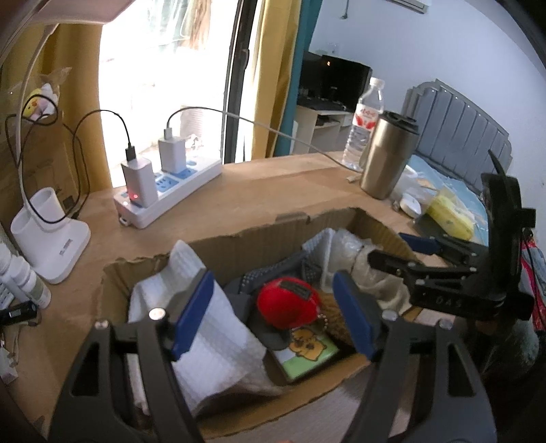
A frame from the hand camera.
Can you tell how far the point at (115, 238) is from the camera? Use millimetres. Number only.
217
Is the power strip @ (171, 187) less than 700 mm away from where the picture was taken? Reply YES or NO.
YES.
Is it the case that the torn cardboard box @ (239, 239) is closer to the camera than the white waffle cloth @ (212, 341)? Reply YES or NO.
NO.
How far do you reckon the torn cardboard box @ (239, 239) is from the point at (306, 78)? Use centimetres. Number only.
165.7
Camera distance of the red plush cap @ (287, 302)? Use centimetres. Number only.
13.5
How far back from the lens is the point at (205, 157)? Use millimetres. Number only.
351
